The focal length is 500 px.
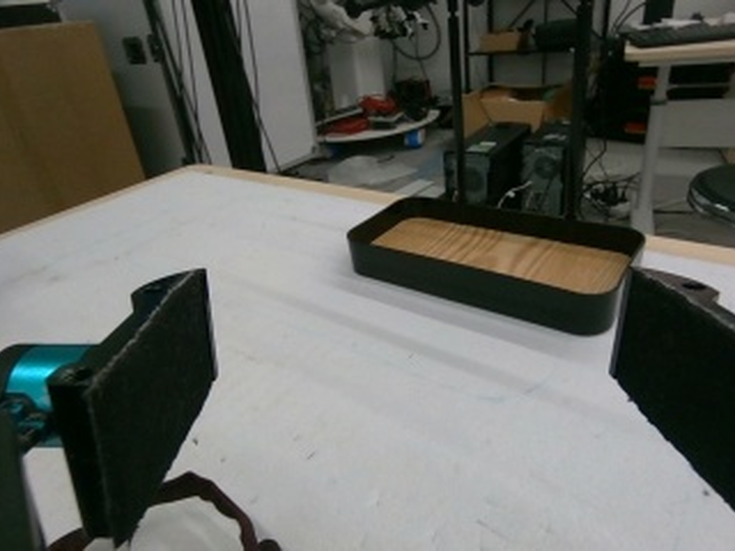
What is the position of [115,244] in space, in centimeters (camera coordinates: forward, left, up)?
(51.4, 26.1, 3.2)

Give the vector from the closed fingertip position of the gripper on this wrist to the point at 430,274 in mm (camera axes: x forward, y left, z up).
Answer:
(234, -36, 7)

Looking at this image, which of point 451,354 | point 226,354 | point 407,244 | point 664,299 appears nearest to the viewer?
point 664,299

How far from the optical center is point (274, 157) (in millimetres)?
2516

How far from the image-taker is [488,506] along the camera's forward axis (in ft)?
0.685

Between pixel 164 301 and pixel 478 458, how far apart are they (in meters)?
0.188

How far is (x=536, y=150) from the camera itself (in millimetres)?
1707

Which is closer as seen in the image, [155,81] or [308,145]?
[155,81]

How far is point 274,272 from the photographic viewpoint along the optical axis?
0.417 m

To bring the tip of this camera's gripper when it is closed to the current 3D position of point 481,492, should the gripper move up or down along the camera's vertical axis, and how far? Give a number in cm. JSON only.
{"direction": "down", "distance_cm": 8.7}

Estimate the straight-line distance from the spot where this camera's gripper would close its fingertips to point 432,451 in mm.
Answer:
148

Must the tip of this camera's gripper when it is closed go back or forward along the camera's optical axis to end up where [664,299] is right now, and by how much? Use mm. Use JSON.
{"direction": "back", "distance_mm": 25}

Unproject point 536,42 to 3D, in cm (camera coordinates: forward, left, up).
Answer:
(274.4, -92.9, 128.3)

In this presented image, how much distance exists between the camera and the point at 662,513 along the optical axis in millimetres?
198

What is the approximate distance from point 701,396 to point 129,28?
2490 mm

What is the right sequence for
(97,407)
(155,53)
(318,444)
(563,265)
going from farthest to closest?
(155,53) → (563,265) → (318,444) → (97,407)

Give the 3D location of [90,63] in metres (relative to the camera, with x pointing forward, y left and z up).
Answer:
(1.770, 0.996, 0.765)

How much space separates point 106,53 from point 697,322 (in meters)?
2.657

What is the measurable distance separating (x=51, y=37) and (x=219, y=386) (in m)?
1.901

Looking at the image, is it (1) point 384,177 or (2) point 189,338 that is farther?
(1) point 384,177

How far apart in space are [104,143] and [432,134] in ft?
6.432

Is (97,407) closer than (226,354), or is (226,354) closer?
(97,407)

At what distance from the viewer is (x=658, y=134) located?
5.208ft

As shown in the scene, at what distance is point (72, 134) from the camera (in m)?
1.772

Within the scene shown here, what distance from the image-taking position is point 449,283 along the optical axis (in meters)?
0.341

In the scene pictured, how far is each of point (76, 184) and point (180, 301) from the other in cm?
205.0

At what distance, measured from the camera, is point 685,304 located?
8.2 centimetres
